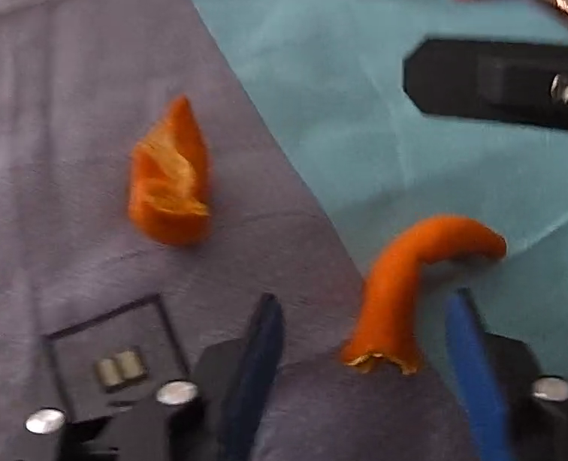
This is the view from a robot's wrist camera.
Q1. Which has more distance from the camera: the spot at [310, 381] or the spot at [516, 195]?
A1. spot at [516, 195]

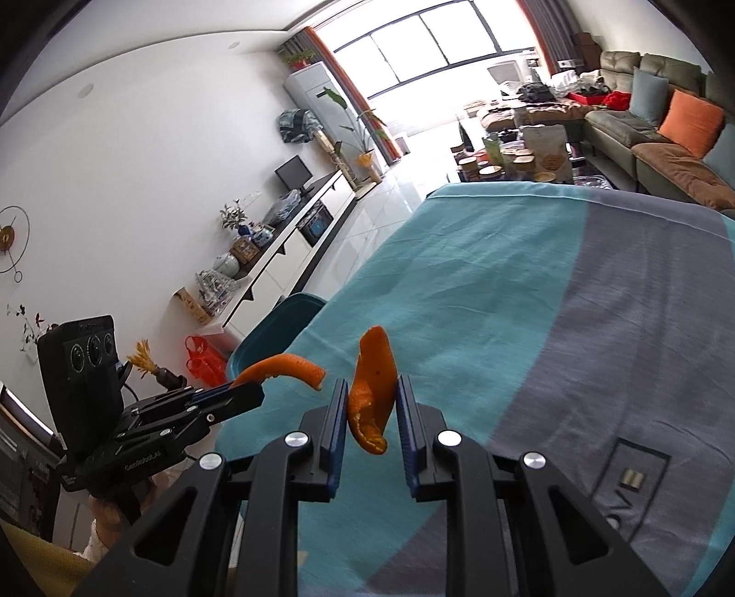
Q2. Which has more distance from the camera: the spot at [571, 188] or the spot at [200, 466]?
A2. spot at [571, 188]

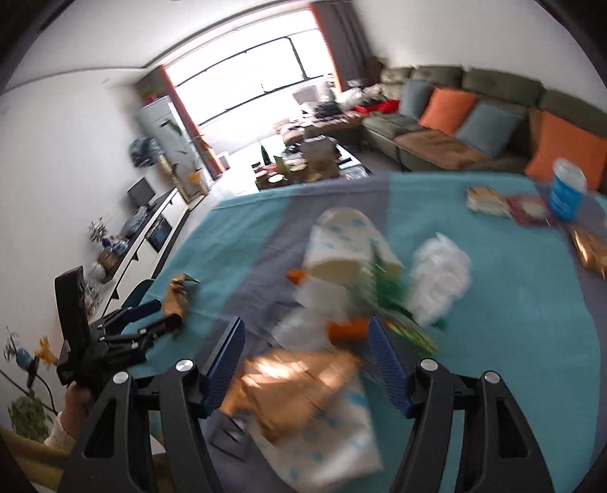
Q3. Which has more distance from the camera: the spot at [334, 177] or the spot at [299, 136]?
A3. spot at [299, 136]

